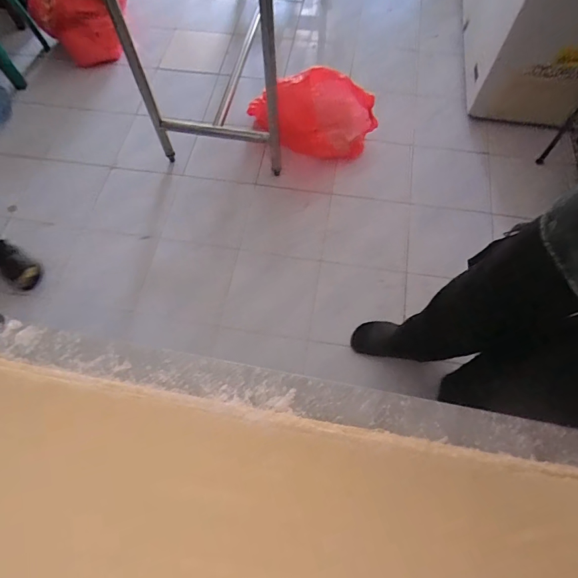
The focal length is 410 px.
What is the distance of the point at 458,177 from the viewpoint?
1630mm

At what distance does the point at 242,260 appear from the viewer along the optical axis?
1474 mm

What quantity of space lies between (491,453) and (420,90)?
6.278 feet

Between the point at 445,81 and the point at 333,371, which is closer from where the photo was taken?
the point at 333,371

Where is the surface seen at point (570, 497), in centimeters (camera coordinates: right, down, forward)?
(28.1, 20.8, 40.5)

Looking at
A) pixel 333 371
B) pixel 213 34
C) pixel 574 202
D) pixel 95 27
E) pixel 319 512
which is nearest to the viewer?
pixel 319 512

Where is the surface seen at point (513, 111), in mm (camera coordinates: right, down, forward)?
(899, -712, 1625)

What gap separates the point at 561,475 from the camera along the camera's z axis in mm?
417

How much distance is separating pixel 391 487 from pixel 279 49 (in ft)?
7.374

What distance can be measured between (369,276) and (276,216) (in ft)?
1.375

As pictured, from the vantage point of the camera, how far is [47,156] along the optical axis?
165.2 cm

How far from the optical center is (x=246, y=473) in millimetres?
431

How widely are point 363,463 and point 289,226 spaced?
117.6 centimetres

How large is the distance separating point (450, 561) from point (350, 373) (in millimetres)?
844

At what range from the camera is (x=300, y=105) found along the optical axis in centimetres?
152.2

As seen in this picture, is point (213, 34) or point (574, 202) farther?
point (213, 34)

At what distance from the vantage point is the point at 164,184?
1626 millimetres

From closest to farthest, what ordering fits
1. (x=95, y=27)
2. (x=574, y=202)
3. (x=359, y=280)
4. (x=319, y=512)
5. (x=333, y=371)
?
(x=319, y=512)
(x=574, y=202)
(x=333, y=371)
(x=359, y=280)
(x=95, y=27)

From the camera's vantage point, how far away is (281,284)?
142.3cm

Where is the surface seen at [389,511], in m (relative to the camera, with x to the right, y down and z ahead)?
(0.104, 0.229, 0.417)

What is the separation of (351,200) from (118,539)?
4.563ft

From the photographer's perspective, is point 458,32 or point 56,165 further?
point 458,32

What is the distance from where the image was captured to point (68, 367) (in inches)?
19.78
